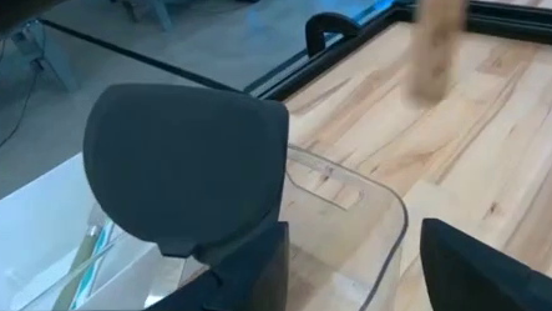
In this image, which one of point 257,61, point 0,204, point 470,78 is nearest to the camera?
point 0,204

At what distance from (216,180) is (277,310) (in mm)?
189

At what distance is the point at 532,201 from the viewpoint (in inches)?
12.78

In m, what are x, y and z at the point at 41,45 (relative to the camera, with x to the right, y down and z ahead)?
(-1.591, -0.749, 2.980)

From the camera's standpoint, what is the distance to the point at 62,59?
300.8 cm

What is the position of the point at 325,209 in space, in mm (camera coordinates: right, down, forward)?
(48, 50, 376)

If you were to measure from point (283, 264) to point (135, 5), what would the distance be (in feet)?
13.712

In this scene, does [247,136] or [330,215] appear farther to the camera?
[330,215]

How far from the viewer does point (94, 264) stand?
323 mm

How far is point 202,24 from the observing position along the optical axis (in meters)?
3.378

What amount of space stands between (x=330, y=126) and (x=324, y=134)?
17mm

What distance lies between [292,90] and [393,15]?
0.826ft

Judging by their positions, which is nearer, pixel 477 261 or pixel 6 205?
pixel 477 261

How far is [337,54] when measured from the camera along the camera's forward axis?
1.952 ft

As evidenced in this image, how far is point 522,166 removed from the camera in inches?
14.08

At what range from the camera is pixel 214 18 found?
11.244ft

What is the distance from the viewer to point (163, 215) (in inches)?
10.77
